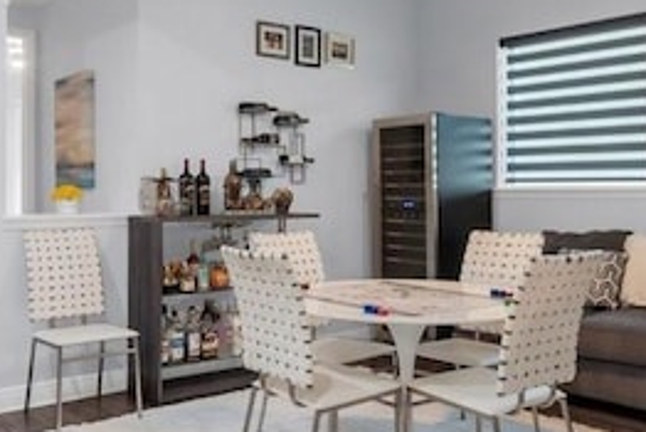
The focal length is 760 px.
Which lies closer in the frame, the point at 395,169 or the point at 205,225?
the point at 205,225

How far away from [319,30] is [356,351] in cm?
263

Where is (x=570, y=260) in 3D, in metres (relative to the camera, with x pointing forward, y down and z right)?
(2.70, 0.15, 0.84)

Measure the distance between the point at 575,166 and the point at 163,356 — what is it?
298cm

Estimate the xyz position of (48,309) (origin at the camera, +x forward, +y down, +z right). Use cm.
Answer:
(396, 49, -146)

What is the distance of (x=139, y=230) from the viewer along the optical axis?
4228 mm

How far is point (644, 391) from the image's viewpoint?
3976 mm

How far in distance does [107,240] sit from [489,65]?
120 inches

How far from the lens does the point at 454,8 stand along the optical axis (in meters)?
5.88

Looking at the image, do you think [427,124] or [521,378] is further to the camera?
[427,124]

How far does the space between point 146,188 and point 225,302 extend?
0.84 meters

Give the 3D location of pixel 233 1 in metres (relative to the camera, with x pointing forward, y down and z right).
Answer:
(4.81, -1.38, -0.58)

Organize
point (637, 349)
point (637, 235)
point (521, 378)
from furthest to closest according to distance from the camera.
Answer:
point (637, 235) > point (637, 349) > point (521, 378)

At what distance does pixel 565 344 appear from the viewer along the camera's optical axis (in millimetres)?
2853

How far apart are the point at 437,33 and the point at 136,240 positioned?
303 cm

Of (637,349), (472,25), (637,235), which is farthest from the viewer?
(472,25)

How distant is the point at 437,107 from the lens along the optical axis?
6014 millimetres

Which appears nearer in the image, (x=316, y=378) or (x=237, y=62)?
(x=316, y=378)

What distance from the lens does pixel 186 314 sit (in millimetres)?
4416

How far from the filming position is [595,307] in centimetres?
444

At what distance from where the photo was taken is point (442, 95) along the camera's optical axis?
598 centimetres

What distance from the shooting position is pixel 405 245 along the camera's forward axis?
214 inches

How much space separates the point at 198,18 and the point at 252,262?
7.84 feet
